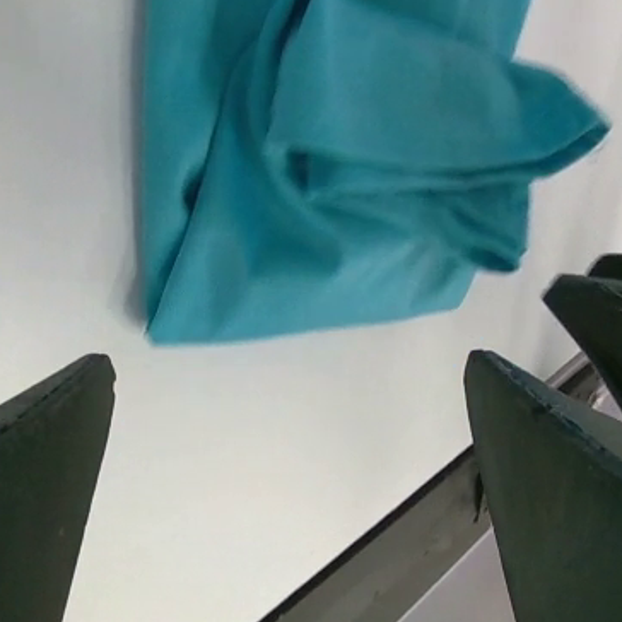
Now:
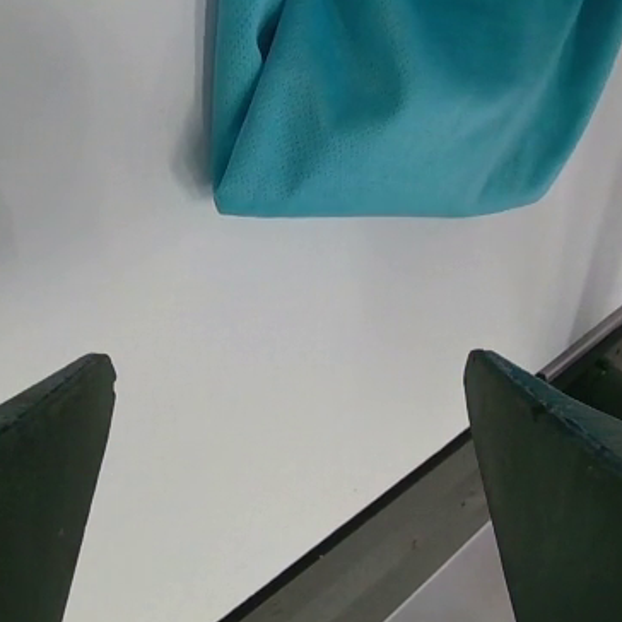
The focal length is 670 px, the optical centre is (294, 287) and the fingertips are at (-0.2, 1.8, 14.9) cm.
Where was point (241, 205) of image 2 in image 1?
[174, 337]
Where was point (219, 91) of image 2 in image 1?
[149, 243]
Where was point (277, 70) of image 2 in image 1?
[201, 227]
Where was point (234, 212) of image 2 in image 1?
[168, 344]
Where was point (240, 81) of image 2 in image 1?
[168, 233]
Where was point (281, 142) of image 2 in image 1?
[208, 285]
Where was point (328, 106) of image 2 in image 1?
[250, 259]
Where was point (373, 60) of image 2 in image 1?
[288, 221]
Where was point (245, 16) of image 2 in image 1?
[169, 181]
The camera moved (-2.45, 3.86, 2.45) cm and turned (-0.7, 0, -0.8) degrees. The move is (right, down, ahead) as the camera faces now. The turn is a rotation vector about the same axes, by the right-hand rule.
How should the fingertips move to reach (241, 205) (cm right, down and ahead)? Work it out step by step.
In image 1: (174, 337)
Lens distortion: small
With the camera's turn undone = (174, 337) rotated by (0.7, 0, 0.8) degrees = (173, 327)
Disparity in y = 327 - 205 = 122 px
Pixels from centre = 327 - 287 = 40 px
Depth = (focal length × move down - pixels from centre × move ahead) / disparity = (670 × 3.86 - 40 × 2.45) / 122 = (2586.2 - 98) / 122 = 2488.2 / 122 = 20.4 cm
Right of the camera = (x - centre x) × depth / focal length = (241 - 294) × 20.4 / 670 = -1.6 cm
Down from the camera = (y - centre y) × depth / focal length = (205 - 287) × 20.4 / 670 = -2.5 cm
Offset = (right, down, depth) - fingertips = (-1.6, -2.5, 20.4) - (-0.2, 1.8, 14.9) = (-1.4, -4.3, 5.5) cm
Would closing now pinch that exact spot? no
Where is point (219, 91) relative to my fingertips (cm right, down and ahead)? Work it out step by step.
In image 1: (149, 243)
Lens distortion: small
With the camera's turn undone = (149, 243) rotated by (0.7, 0, 0.8) degrees = (150, 233)
Disparity in y = 233 - 91 = 142 px
Pixels from centre = 233 - 287 = -54 px
Depth = (focal length × move down - pixels from centre × move ahead) / disparity = (670 × 3.86 - (-54) × 2.45) / 142 = (2586.2 - (-132.3)) / 142 = 2718.5 / 142 = 19.1 cm
Right of the camera = (x - centre x) × depth / focal length = (219 - 294) × 19.1 / 670 = -2.1 cm
Down from the camera = (y - centre y) × depth / focal length = (91 - 287) × 19.1 / 670 = -5.6 cm
Offset = (right, down, depth) - fingertips = (-2.1, -5.6, 19.1) - (-0.2, 1.8, 14.9) = (-1.9, -7.4, 4.2) cm
Would closing now pinch that exact spot? no
